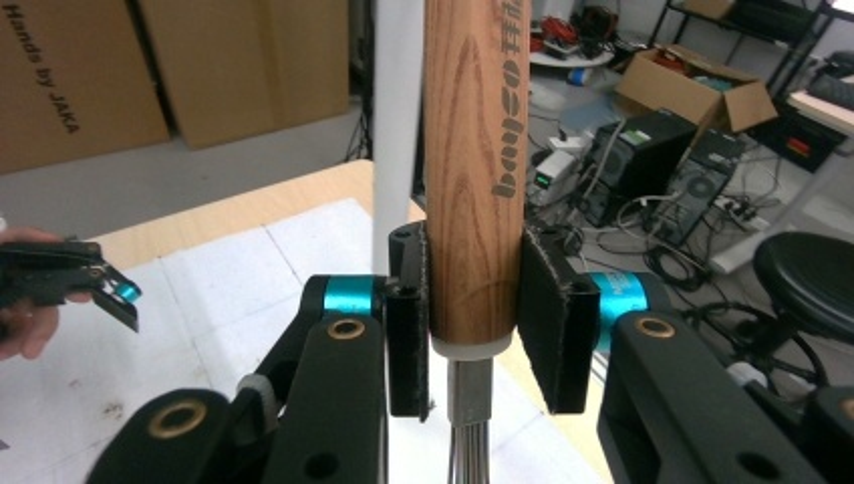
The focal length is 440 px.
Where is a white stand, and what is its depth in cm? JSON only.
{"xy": [397, 130], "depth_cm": 18.9}
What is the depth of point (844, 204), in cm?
201.7
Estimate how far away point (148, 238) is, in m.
0.563
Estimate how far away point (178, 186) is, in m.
1.552
